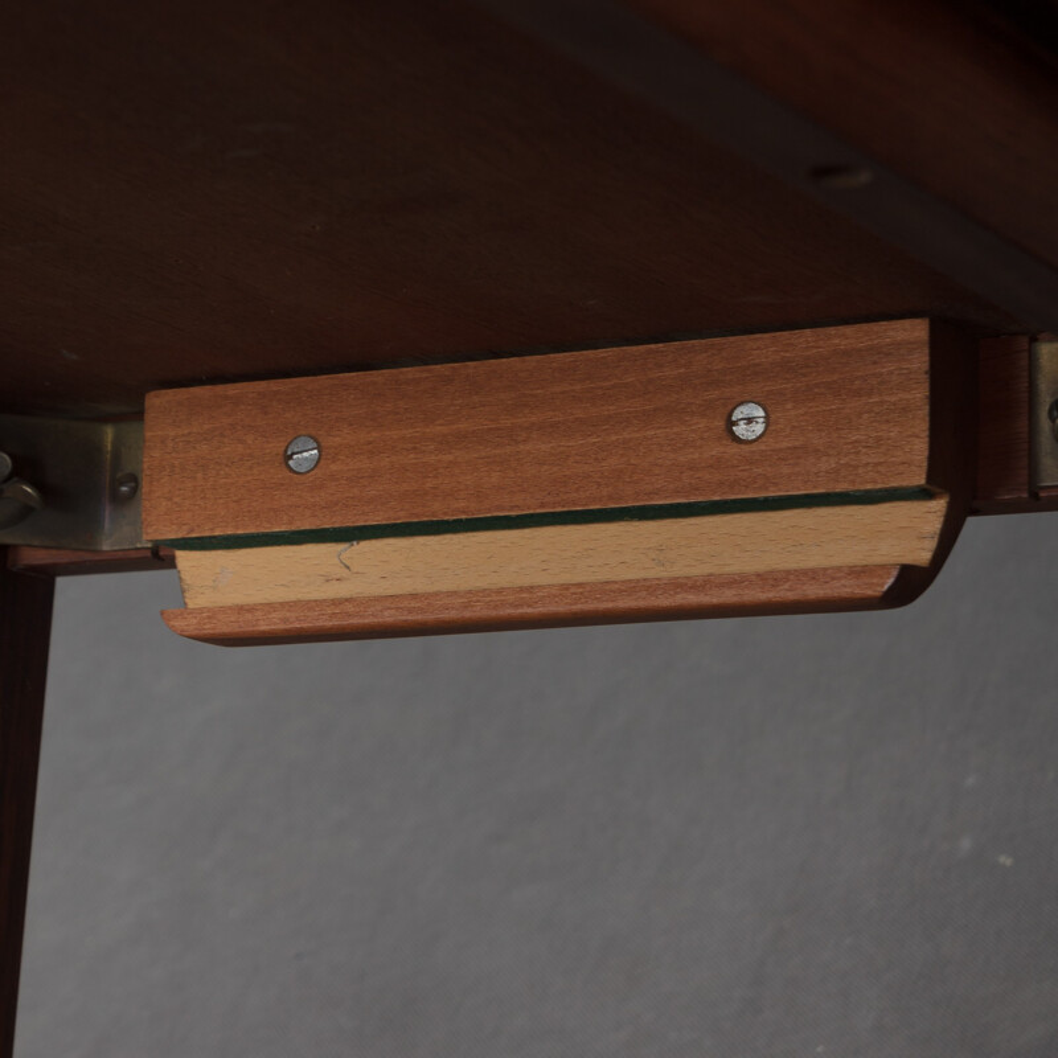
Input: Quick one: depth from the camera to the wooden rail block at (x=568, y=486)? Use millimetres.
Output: about 557 millimetres
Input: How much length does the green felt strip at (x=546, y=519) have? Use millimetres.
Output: about 160 millimetres
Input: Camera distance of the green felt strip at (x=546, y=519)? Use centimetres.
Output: about 56.3 centimetres
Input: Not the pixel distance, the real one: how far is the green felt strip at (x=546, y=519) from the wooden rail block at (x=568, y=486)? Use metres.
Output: about 0.010 metres
